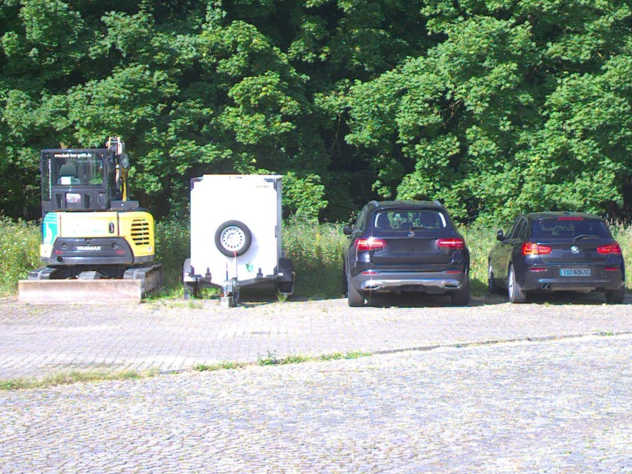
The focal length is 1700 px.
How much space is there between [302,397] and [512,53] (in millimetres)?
25483

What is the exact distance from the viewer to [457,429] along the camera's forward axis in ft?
38.6

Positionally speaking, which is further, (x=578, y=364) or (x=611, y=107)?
(x=611, y=107)

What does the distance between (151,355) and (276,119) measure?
19.8 meters

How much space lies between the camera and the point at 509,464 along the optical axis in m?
10.3

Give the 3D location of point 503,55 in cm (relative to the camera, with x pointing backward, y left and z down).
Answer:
(-3848, -426, -411)

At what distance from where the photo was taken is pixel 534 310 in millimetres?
25077

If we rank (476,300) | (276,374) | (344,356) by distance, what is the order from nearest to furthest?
(276,374) < (344,356) < (476,300)

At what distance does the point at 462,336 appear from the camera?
20904mm

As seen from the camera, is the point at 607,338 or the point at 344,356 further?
the point at 607,338

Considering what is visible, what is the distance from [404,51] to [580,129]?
498 centimetres

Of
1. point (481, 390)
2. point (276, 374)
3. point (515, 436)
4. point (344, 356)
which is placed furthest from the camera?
point (344, 356)

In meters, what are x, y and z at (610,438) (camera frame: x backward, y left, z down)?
(-11.41, -1.99, 1.35)

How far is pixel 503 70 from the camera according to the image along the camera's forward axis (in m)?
38.4

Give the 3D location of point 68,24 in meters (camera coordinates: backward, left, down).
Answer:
(-37.47, 5.45, -4.64)

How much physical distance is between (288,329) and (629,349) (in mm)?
5760

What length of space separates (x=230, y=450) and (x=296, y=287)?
683 inches

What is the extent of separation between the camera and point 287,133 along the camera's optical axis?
38616 millimetres

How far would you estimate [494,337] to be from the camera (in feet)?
67.4

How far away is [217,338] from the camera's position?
69.9 ft

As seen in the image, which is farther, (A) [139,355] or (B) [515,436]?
(A) [139,355]

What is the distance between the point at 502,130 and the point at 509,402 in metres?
26.3

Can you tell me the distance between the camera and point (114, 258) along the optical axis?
28.3 metres
